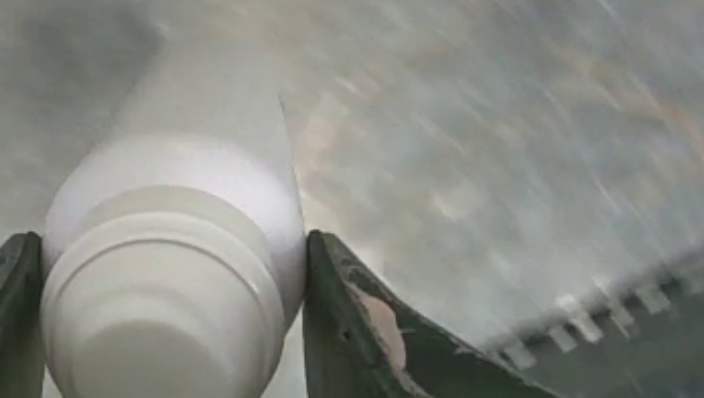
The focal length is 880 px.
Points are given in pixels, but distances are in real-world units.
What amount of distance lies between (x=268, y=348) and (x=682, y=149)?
32.1 centimetres

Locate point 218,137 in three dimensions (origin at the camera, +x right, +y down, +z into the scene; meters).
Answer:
(-0.023, -0.010, 0.146)

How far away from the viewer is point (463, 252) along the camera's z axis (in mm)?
375

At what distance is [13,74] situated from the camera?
280 mm

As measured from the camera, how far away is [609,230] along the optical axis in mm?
402

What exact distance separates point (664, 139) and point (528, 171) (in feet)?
0.212

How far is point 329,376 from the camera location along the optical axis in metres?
0.119

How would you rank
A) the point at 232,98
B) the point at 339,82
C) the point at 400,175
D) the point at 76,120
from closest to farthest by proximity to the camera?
the point at 232,98 < the point at 76,120 < the point at 339,82 < the point at 400,175

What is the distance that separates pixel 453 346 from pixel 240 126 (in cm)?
7.3

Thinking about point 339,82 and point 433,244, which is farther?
point 433,244

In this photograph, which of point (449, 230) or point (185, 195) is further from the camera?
point (449, 230)

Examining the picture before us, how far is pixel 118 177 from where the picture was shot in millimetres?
132

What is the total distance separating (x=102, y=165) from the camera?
0.447 ft

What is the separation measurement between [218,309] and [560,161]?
0.938 ft

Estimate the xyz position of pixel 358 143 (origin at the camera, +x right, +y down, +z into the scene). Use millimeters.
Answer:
(1, -22, 340)

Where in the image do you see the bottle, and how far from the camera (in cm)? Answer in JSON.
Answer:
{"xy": [165, 352], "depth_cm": 11.3}

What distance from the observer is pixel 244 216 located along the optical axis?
13.0 centimetres

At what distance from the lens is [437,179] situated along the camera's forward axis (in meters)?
0.359
